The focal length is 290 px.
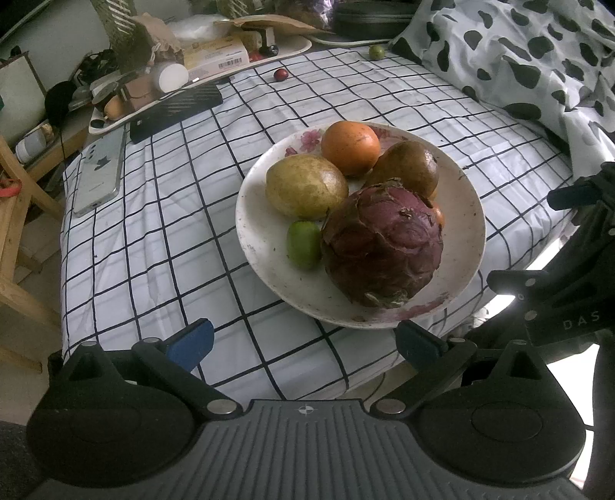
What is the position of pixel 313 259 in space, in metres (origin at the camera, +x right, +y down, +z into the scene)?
(0.006, 0.003, 0.203)

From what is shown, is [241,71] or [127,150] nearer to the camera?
[127,150]

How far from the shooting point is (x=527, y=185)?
0.833 ft

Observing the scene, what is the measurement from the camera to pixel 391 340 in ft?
0.639

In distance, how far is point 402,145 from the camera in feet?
0.654

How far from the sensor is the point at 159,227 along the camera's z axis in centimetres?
25.5

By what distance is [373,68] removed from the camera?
1.256 feet

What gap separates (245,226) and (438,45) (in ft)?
1.519

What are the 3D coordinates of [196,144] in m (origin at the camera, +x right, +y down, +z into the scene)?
(-0.131, -0.135, 0.312)

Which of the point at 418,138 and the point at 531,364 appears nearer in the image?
the point at 531,364

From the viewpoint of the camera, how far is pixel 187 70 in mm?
372

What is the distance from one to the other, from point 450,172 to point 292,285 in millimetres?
175

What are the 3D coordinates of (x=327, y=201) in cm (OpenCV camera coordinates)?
(1.6, -3.9, 20.4)

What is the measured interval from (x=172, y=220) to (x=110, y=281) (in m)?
0.087

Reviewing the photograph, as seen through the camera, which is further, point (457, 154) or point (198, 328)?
point (457, 154)

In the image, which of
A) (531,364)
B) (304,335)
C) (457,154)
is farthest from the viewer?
(457,154)

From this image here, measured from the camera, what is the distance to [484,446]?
0.128 feet

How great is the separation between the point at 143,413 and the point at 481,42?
0.602 metres

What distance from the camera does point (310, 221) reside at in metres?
0.210

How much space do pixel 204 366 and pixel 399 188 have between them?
18.0 centimetres

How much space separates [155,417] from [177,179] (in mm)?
284

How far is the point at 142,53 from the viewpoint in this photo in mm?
359

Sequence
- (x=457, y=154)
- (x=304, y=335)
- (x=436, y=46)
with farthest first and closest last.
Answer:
1. (x=436, y=46)
2. (x=457, y=154)
3. (x=304, y=335)
